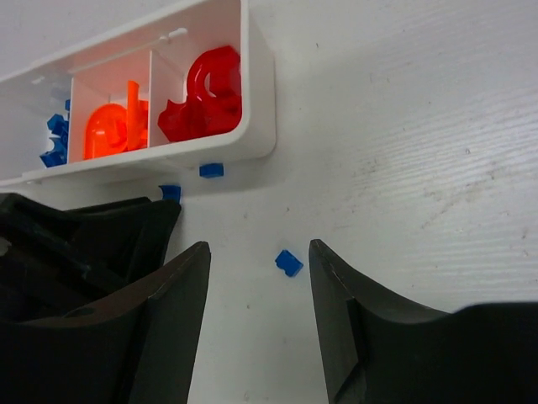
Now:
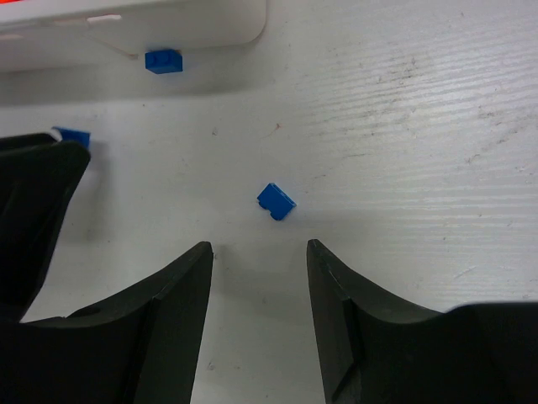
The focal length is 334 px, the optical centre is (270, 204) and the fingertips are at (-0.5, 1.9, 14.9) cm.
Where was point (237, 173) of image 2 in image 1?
[261, 243]
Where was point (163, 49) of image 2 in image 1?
[211, 163]
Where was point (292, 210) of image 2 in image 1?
[300, 269]
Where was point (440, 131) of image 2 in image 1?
[399, 207]
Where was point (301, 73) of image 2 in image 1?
[301, 173]
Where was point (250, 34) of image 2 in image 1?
[267, 150]
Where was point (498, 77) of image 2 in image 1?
[434, 167]
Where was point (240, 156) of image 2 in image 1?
[263, 231]
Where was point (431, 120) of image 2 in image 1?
[392, 200]
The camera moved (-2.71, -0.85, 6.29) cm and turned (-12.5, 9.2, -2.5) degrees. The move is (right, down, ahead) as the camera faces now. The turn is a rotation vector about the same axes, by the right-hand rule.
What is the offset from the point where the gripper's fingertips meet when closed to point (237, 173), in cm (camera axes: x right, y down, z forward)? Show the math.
Same point in image 1: (261, 243)
Lens distortion: small
Corrected for the turn = (261, 243) rotated by (12.5, -9.2, 2.5) degrees = (206, 168)
Shift in x = 206 - 237 = -31 px
Pixels from centre = 206 - 270 = -64 px
Depth = (focal length * move right - pixels from centre * move ahead) / shift = (334 * (-2.71) - (-64) * 6.29) / (-31) = (-905.14 - (-402.56)) / (-31) = -502.58 / (-31) = 16.2 cm
Right of the camera = (x - centre x) * depth / focal length = (237 - 270) * 16.2 / 334 = -1.6 cm
Down from the camera = (y - centre y) * depth / focal length = (173 - 204) * 16.2 / 334 = -1.5 cm
Offset = (right, down, depth) - fingertips = (-1.6, -1.5, 16.2) - (-0.5, 1.9, 14.9) = (-1.1, -3.4, 1.3) cm
If I closed now, would that point be between the fingertips? no
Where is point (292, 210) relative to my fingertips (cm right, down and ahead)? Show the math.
Same point in image 1: (300, 269)
Lens distortion: small
Corrected for the turn = (300, 269) rotated by (12.5, -9.2, 2.5) degrees = (245, 195)
Shift in x = 245 - 292 = -47 px
Pixels from centre = 245 - 270 = -25 px
Depth = (focal length * move right - pixels from centre * move ahead) / shift = (334 * (-2.71) - (-25) * 6.29) / (-47) = (-905.14 - (-157.25)) / (-47) = -747.89 / (-47) = 15.9 cm
Right of the camera = (x - centre x) * depth / focal length = (292 - 270) * 15.9 / 334 = 1.0 cm
Down from the camera = (y - centre y) * depth / focal length = (210 - 204) * 15.9 / 334 = 0.3 cm
Offset = (right, down, depth) - fingertips = (1.0, 0.3, 15.9) - (-0.5, 1.9, 14.9) = (1.5, -1.6, 1.0) cm
If I closed now, would that point be between the fingertips? no
